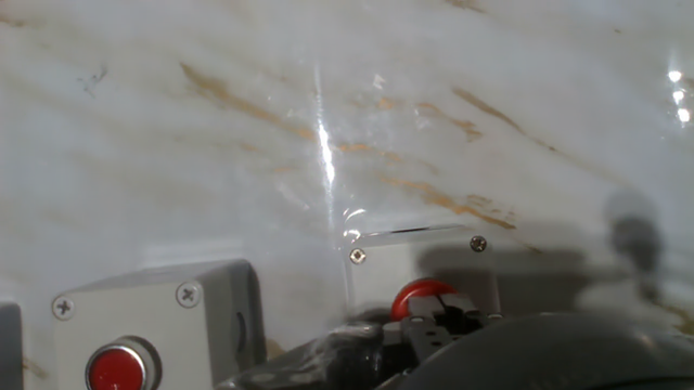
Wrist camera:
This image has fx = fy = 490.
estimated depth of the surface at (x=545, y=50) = 30.0 centimeters
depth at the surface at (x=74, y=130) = 31.6 centimeters
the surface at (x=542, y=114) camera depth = 30.0 centimeters
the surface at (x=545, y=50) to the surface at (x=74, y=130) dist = 30.0 centimeters
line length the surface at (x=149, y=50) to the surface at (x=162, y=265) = 13.7 centimeters
